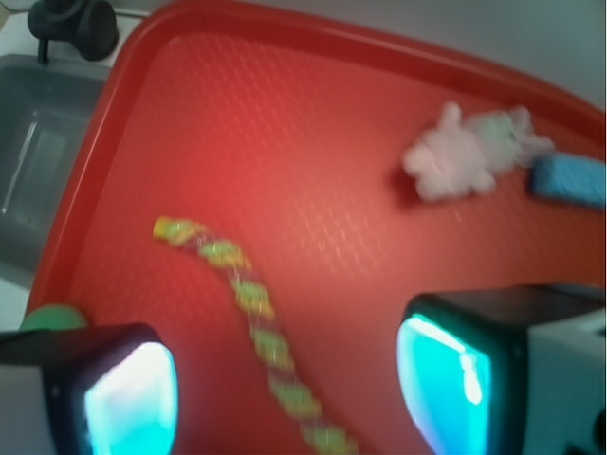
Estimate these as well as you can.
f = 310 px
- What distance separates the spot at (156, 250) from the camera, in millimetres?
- 202 mm.
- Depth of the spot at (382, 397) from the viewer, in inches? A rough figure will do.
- 7 in.
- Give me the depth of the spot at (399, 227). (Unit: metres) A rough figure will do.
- 0.20 m.
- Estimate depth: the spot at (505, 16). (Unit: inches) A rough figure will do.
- 8 in.
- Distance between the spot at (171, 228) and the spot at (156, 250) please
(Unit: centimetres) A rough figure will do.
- 2 cm.
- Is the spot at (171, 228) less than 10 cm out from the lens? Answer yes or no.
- No.
